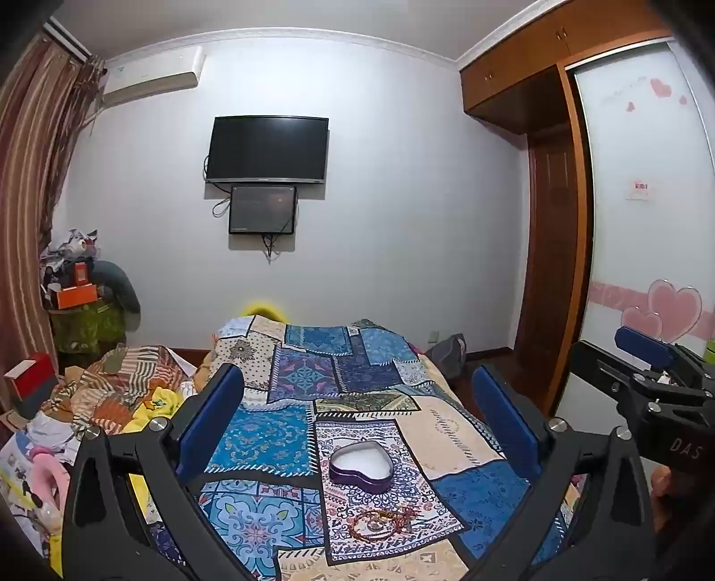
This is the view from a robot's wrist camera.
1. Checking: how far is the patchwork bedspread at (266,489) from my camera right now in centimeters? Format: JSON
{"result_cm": 30.3}
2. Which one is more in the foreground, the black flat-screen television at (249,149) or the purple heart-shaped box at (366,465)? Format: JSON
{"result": "purple heart-shaped box"}
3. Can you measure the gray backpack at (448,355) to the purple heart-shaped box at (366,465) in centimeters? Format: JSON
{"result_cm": 147.5}
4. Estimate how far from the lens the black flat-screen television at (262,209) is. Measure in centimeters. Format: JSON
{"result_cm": 147.5}
